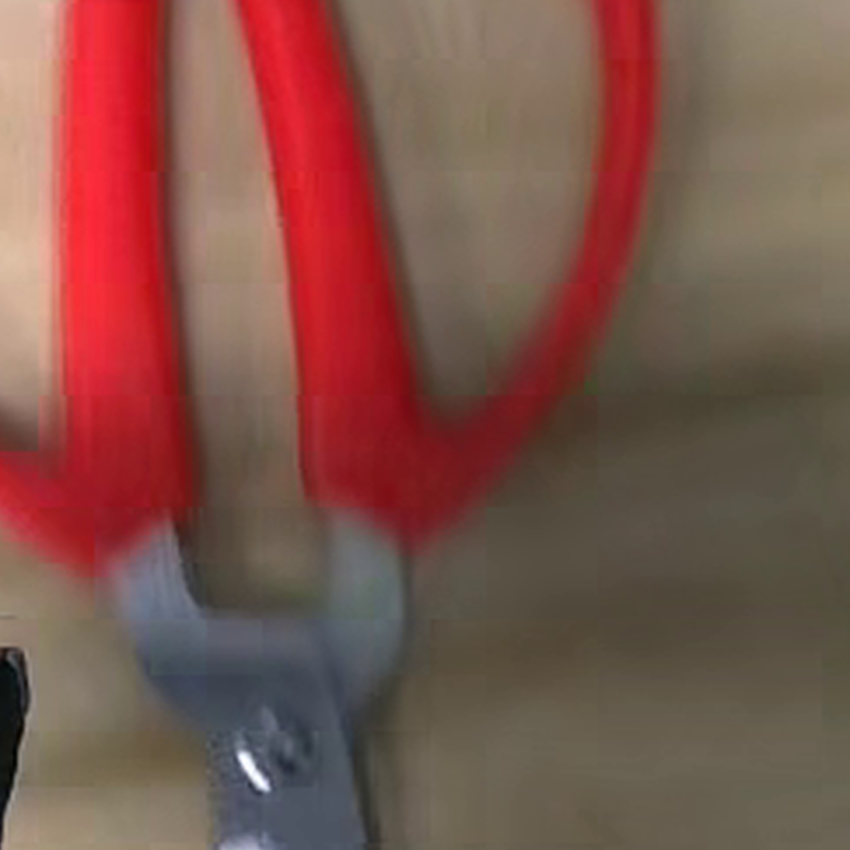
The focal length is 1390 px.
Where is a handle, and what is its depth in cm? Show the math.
Pixel: (393, 459)
Opposite edges: (271, 148), (657, 80)
Size in pixels = sqrt((657 - 271)**2 + (148 - 80)**2) = 392 px
True size ~ 4.0 cm
Depth = focal length * true size / size in pixels = 1390 * 4.0 / 392 = 14.2 cm
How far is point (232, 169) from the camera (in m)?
0.141
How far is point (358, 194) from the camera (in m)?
0.138
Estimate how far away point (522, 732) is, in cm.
13.6
